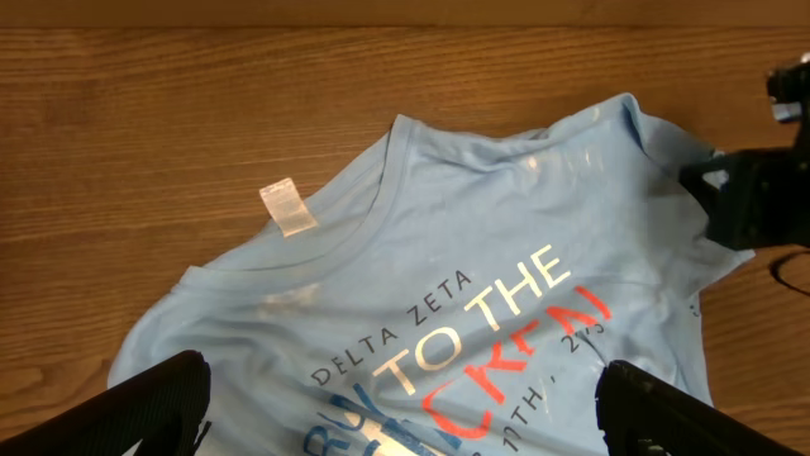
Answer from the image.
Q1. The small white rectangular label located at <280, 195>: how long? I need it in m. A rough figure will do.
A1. 0.04 m

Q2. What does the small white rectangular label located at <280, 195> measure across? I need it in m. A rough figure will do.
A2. 0.03 m

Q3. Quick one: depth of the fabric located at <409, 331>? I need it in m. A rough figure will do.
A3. 0.32 m

